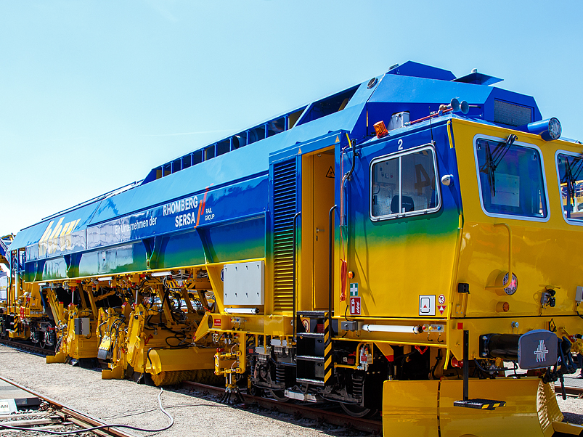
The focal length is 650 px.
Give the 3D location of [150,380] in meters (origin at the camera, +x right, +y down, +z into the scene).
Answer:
(-2.63, 3.02, 12.28)

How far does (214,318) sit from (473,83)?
4.83m

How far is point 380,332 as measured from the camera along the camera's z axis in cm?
658

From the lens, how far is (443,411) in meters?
6.45

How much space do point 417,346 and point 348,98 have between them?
341 centimetres

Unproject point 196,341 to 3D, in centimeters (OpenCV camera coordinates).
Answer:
(-165, 214, 1140)

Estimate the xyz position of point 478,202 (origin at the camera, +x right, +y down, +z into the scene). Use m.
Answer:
(1.74, -0.15, 5.99)

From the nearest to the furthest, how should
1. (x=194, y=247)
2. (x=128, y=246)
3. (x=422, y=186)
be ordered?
(x=422, y=186) < (x=194, y=247) < (x=128, y=246)

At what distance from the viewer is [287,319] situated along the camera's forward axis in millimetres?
7846

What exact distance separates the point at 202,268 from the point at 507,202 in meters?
5.12

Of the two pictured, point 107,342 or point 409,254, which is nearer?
point 409,254

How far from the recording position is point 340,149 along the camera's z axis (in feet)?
23.7

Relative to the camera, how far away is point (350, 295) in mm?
6980

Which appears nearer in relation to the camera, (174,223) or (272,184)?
(272,184)

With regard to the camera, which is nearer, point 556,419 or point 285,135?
point 556,419

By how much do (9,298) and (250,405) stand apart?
15.9 metres

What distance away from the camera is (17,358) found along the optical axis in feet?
58.4

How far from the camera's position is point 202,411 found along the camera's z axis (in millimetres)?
9064

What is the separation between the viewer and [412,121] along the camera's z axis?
719 cm

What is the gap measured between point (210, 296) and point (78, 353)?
624 centimetres

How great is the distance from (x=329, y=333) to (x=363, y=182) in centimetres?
171

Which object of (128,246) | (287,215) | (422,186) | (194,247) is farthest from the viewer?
(128,246)

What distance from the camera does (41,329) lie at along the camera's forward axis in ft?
64.3
